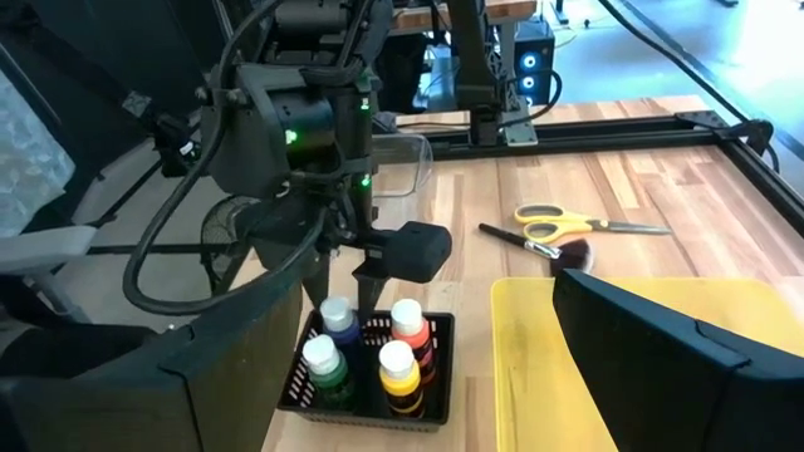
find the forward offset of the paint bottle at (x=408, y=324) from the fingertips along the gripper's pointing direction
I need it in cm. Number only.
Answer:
21.0
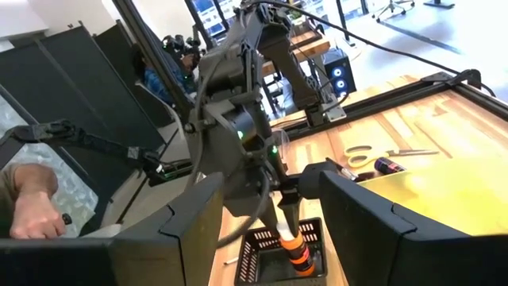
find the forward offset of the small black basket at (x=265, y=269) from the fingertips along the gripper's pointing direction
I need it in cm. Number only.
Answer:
27.1
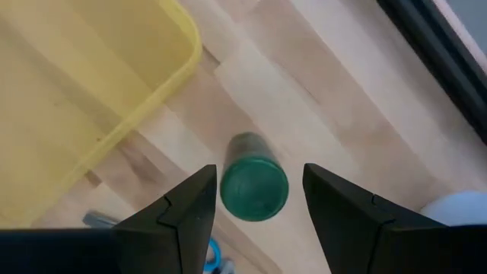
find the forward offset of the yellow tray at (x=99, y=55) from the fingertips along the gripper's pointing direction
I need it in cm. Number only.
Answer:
11.5
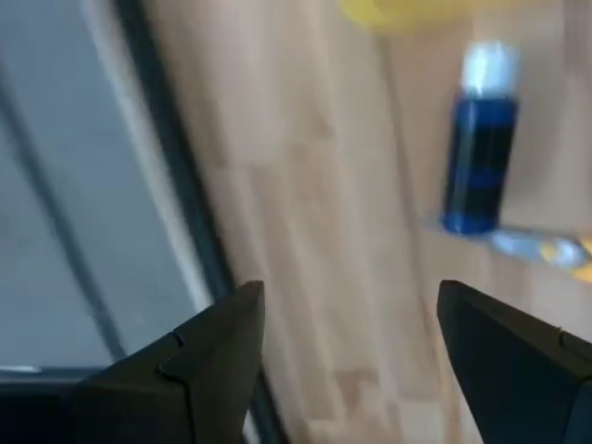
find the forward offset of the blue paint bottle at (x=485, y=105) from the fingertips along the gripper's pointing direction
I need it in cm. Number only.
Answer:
11.8
